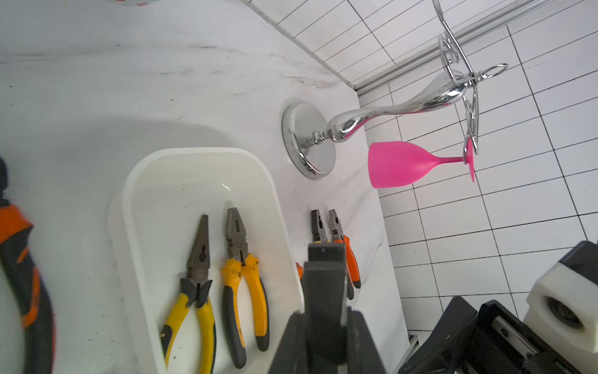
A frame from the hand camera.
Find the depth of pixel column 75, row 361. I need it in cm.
22.4

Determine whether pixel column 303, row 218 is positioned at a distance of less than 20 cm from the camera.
No

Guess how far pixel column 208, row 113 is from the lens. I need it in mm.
369

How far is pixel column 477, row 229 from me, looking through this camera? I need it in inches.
25.5

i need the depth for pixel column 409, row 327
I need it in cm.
74.7

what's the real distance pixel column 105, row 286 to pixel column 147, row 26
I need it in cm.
27.1

